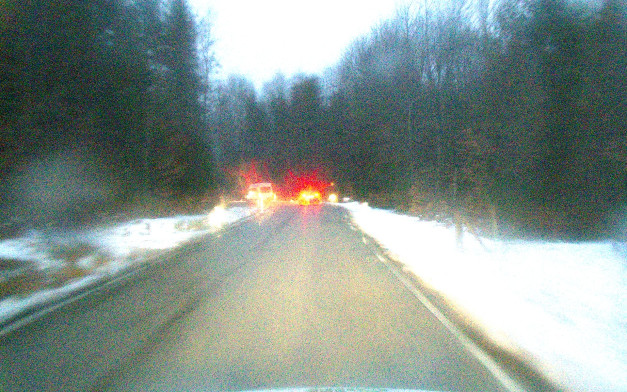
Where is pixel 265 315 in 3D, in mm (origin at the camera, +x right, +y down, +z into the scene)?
(-676, 1477, 6660)

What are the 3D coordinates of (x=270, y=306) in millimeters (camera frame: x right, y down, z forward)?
(-636, 1422, 6944)

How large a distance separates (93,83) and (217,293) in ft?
89.3

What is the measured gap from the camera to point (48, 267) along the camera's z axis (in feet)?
38.0

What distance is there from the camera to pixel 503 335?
5821 millimetres

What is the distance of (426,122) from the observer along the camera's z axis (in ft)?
112

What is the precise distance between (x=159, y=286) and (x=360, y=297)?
3492 mm

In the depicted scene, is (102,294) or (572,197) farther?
(572,197)

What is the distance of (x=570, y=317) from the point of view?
698 centimetres

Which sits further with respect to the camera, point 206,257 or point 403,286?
point 206,257

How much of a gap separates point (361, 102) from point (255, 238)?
46.5 metres

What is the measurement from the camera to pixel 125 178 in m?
27.3

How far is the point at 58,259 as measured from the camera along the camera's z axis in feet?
40.3

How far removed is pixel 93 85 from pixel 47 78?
2667 millimetres

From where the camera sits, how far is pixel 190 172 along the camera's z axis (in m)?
41.0

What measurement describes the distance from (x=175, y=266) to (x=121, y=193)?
17.1 meters

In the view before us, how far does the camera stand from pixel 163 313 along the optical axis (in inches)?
262

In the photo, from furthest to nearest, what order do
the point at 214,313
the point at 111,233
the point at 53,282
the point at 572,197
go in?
the point at 572,197 > the point at 111,233 > the point at 53,282 > the point at 214,313

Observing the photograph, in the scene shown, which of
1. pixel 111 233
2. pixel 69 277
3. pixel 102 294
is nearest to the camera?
pixel 102 294

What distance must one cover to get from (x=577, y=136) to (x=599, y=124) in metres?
2.59

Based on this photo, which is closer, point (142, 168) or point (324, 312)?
point (324, 312)

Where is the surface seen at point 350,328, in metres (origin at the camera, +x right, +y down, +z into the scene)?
(0.37, 1.49, 6.09)

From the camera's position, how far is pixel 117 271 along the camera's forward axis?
11.5m
